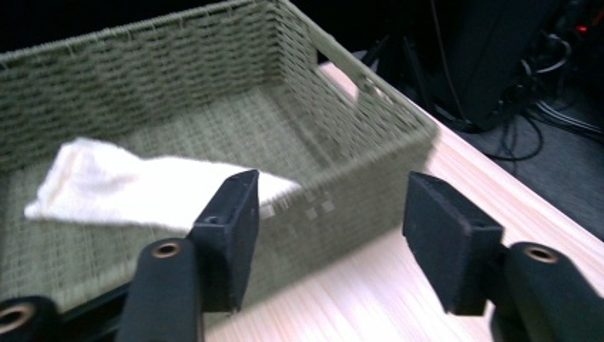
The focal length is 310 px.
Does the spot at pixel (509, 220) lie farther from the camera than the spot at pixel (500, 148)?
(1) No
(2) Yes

(1) No

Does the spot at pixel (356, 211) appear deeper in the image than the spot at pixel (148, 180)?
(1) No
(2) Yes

(1) No

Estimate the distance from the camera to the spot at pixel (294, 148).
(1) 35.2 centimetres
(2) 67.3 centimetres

(1) 35.2 centimetres

